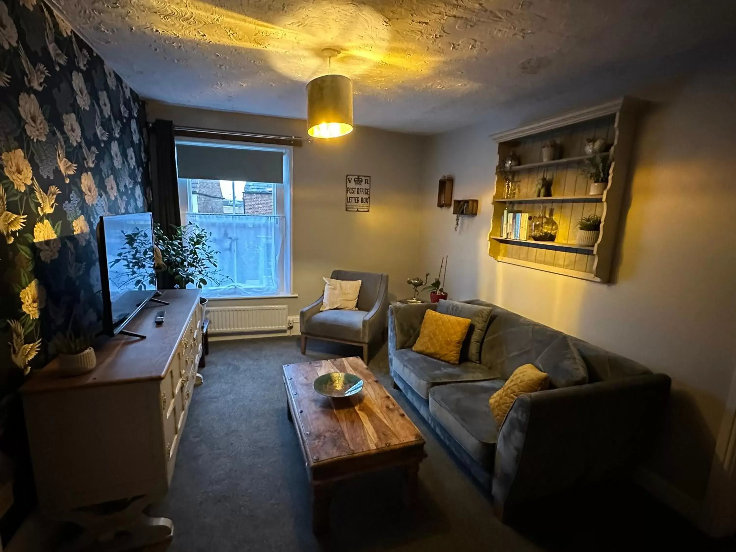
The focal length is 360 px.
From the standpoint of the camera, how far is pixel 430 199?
166 inches

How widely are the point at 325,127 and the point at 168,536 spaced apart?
226cm

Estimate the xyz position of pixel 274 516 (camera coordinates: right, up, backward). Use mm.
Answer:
(-460, -1178, -1761)

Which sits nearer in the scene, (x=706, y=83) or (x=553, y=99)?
(x=706, y=83)

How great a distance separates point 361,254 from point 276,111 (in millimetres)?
1765

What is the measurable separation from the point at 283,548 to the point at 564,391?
145 cm

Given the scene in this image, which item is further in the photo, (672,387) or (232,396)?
(232,396)

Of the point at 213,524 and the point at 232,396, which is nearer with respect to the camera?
the point at 213,524

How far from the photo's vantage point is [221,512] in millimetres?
1771

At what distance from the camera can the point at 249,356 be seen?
11.7 ft

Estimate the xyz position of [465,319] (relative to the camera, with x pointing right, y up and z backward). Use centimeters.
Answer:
(75, -34, -278)

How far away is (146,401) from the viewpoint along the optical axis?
152 centimetres

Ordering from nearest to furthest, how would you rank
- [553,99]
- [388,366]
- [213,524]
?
[213,524] < [553,99] < [388,366]

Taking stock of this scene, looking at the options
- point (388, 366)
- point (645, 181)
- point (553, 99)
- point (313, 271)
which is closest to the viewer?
point (645, 181)

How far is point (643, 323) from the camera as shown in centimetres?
204

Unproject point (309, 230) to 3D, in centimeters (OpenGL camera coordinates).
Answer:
(-66, 51, -405)

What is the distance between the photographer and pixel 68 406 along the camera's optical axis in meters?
1.43

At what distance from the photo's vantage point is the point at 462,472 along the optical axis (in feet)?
6.89

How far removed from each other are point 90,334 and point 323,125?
1.71m

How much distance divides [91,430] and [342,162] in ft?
10.8

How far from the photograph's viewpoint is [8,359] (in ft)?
4.51

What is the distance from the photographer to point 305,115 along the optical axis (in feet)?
11.5

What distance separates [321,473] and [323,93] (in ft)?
6.40
